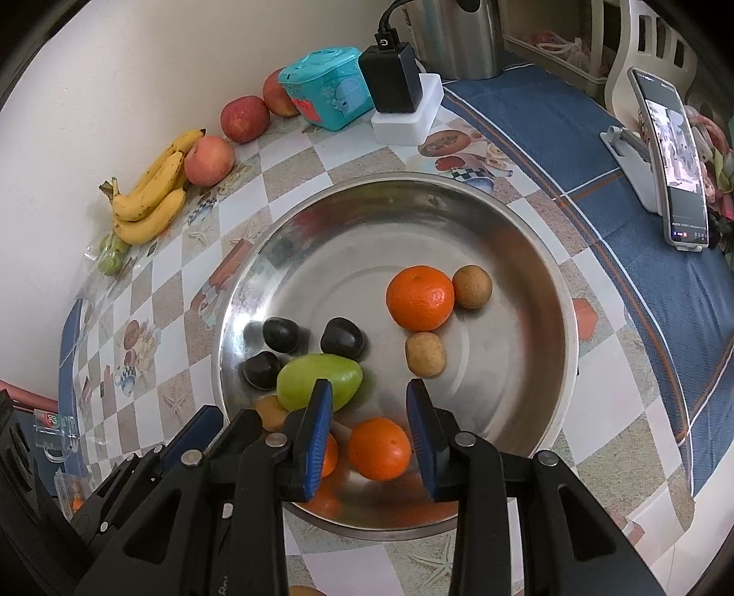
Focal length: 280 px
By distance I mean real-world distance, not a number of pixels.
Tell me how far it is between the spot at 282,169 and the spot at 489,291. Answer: roughly 0.253 meters
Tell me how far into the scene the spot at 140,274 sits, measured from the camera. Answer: roughly 0.317 meters
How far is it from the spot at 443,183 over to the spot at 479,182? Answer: roughly 0.054 meters
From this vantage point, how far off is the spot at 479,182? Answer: roughly 0.199 meters
